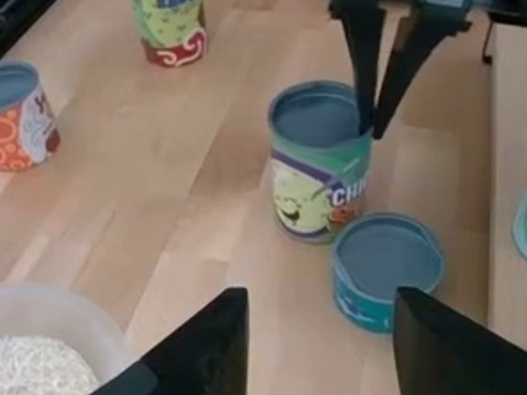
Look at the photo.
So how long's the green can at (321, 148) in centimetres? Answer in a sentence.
The true length of the green can at (321, 148), not its pixel size, is 10.5 cm.
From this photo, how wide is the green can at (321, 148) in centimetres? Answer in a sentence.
For the green can at (321, 148), the width is 6.0 cm.
